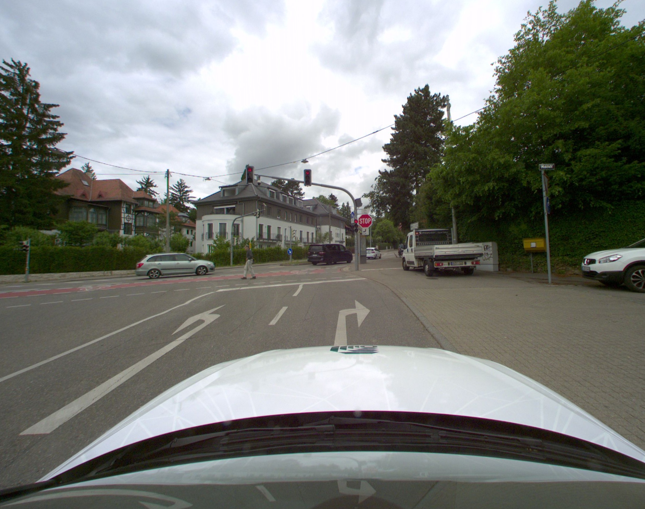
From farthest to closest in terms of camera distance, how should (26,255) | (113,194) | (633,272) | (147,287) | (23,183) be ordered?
1. (113,194)
2. (23,183)
3. (26,255)
4. (147,287)
5. (633,272)

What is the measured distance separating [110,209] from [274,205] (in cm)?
2708

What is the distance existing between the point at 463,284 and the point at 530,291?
202cm

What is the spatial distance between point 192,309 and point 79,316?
264 cm

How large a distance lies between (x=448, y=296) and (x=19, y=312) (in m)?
11.5

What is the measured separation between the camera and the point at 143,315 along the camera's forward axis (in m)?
7.13

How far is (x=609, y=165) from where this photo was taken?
27.4ft

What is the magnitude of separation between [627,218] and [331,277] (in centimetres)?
1134

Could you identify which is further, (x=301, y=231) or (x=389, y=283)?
(x=301, y=231)

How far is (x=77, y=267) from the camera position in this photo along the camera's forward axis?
2743 cm

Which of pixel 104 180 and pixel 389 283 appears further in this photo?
pixel 104 180

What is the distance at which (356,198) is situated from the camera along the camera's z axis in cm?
1776

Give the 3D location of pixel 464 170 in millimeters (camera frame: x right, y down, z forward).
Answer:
(6201, -3594, 11734)

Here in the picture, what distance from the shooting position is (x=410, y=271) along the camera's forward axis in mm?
14920

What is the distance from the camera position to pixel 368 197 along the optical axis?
28852mm

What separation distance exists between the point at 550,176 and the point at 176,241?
43.2 m

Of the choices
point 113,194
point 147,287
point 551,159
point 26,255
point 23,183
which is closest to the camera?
point 551,159

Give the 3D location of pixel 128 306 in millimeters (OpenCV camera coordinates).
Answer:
(-5186, 1365, 8466)

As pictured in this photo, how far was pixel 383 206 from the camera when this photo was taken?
28.8 metres

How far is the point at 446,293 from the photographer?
7773mm

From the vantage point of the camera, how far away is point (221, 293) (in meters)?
9.92

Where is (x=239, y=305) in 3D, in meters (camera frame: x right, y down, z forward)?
(-1.99, 1.22, 7.40)

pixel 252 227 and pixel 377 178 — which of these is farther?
pixel 252 227
